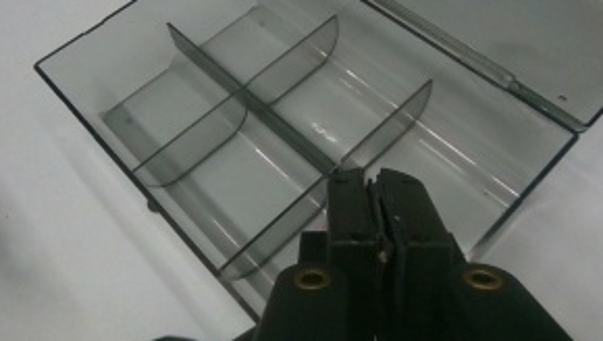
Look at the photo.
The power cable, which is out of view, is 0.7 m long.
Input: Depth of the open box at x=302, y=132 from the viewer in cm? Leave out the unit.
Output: 22.0
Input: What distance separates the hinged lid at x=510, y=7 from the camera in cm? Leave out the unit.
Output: 24.7
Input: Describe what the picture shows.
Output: A black gripper is over an open, empty, see-through plastic box with dividers, which sits on a white surface.
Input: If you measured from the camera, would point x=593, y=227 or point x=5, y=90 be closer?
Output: point x=593, y=227
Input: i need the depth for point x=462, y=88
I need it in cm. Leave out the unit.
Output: 20.5
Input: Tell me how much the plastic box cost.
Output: Can't tell from the photo
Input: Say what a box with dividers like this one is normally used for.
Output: Sorting and storing small items
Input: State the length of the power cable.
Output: 0.7 m
